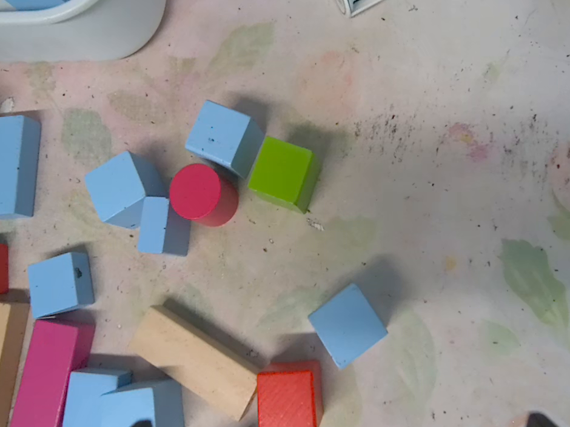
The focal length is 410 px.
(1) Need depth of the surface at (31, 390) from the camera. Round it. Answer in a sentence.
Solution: Along the camera's viewing axis, the surface at (31, 390) is 25 centimeters out.
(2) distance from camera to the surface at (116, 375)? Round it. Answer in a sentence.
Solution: The z-distance from the camera to the surface at (116, 375) is 25 centimeters.
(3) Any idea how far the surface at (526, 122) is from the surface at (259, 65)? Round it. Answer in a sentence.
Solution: The real-world distance between the surface at (526, 122) and the surface at (259, 65) is approximately 17 centimeters.
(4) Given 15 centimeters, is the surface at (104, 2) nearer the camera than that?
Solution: No
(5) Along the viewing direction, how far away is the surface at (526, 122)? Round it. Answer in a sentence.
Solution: From the lens, the surface at (526, 122) is about 23 centimeters away.
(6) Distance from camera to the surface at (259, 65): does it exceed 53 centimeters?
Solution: No
